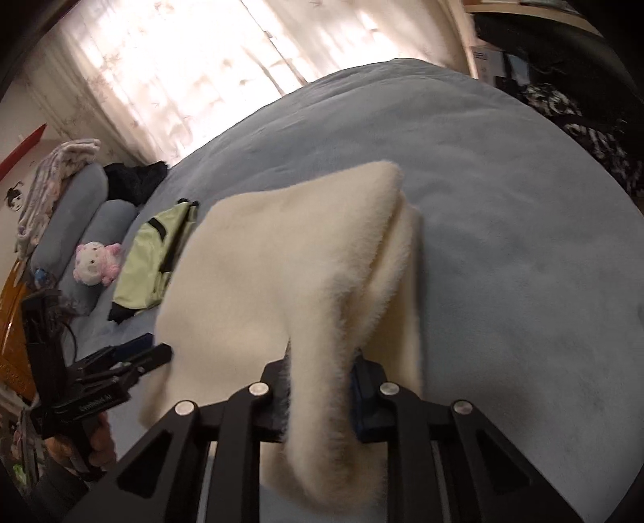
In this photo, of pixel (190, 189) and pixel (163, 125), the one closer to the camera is pixel (190, 189).
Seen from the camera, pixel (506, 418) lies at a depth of 11.5 cm.
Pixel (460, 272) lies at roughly 19.4 cm from the camera.
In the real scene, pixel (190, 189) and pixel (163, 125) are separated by 78.5 cm, point to point.
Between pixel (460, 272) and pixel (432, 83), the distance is 57.2 cm.
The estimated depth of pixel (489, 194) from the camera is 22.2 cm.
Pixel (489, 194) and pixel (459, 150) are 10.8 cm apart.
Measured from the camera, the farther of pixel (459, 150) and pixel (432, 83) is pixel (432, 83).
